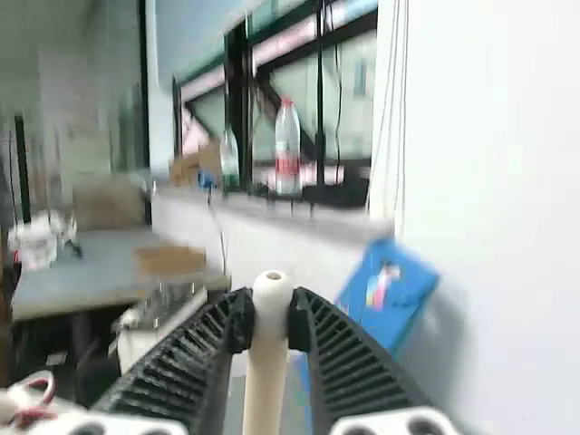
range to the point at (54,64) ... 233 centimetres
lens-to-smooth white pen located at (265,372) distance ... 13 centimetres
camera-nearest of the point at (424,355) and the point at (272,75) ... the point at (424,355)
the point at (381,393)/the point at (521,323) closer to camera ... the point at (381,393)
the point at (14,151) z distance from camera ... 187 centimetres
